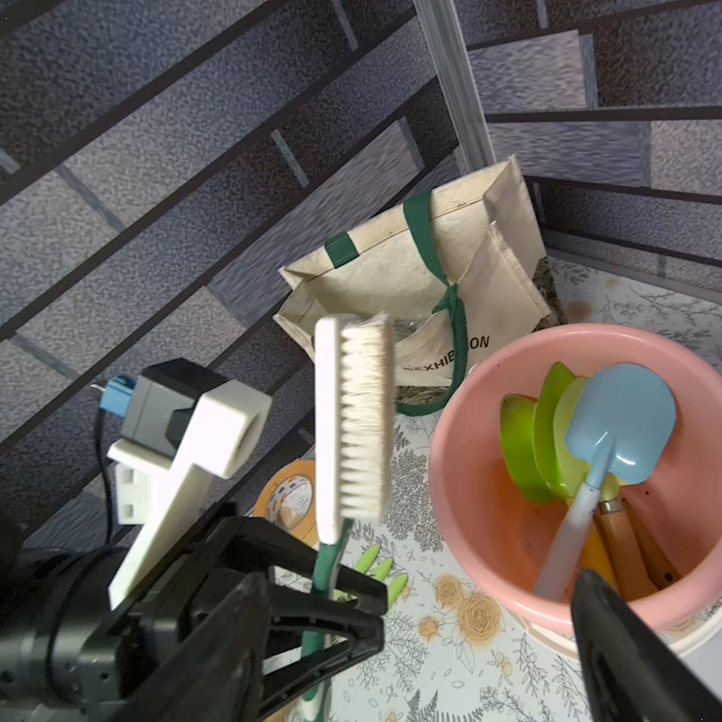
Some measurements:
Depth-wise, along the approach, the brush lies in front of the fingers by 7 cm.
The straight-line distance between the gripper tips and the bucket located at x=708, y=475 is 29 cm.
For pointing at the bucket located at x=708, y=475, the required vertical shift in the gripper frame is down.
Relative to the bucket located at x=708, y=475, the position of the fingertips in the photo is lower.
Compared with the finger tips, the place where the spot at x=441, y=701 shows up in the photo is lower.
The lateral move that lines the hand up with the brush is 3 cm left.
